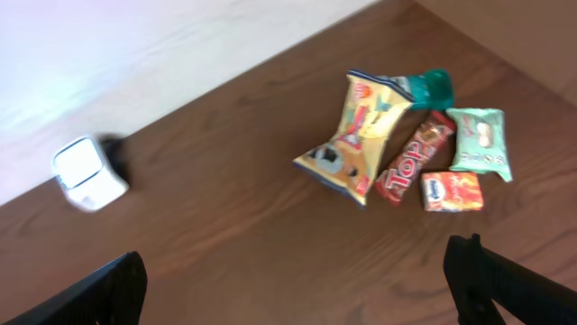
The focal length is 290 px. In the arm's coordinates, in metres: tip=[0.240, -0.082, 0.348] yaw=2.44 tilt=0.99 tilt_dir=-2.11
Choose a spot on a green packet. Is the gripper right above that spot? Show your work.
Green packet: at (481, 149)
Going straight down, the gripper lands at: (347, 321)
Offset right in the picture ~ 0.221 m
Offset up in the picture ~ 0.222 m
Picture right, in the arm's axes = (cos(yaw), sin(yaw)) = (cos(2.44), sin(2.44)) = (-0.764, 0.645)
Picture up, in the arm's axes = (-sin(yaw), cos(yaw)) = (-0.645, -0.764)
Move = offset right * picture right + offset up * picture up = 0.221 * (-0.764, 0.645) + 0.222 * (-0.645, -0.764) = (-0.312, -0.027) m
New position = tip + move = (0.240, -0.082) + (-0.312, -0.027) = (-0.072, -0.109) m
Distance to move = sqrt((-0.312)**2 + (-0.027)**2) = 0.313 m
Lined up (within 0.02 m)? 0.313 >= 0.02, so no
